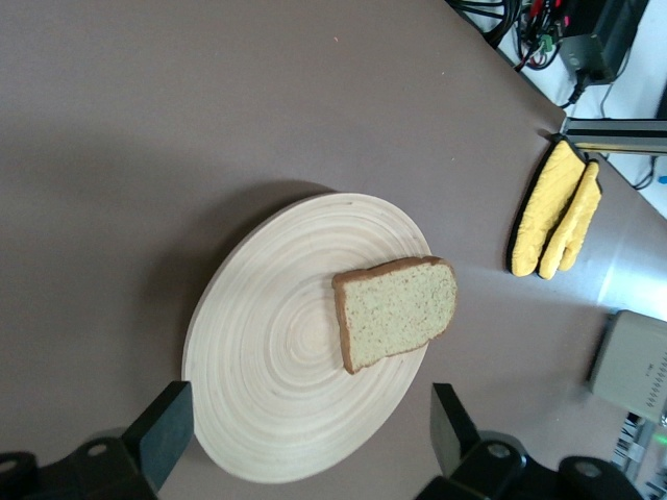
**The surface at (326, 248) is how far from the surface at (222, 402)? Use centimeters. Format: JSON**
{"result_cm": 17.1}

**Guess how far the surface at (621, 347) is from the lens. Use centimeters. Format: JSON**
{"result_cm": 104.7}

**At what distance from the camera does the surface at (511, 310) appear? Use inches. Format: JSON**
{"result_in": 28.2}

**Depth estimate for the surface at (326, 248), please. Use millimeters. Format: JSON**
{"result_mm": 399}

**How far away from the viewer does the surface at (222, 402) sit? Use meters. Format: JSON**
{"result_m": 0.361}

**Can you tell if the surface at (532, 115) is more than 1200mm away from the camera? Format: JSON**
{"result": false}

